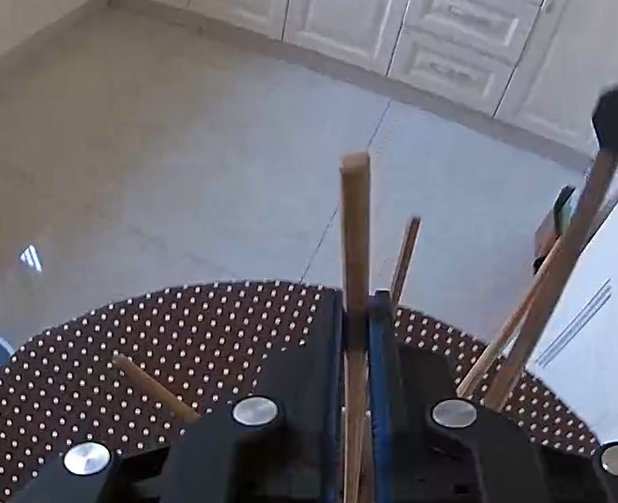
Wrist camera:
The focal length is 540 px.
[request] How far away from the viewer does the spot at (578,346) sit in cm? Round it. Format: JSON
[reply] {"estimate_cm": 81}
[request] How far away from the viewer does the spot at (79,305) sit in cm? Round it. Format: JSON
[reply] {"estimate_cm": 115}
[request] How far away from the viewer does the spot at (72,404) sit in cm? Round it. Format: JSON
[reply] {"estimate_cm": 35}
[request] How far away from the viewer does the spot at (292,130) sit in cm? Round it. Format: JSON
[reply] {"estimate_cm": 163}
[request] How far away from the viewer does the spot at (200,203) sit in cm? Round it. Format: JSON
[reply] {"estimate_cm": 140}
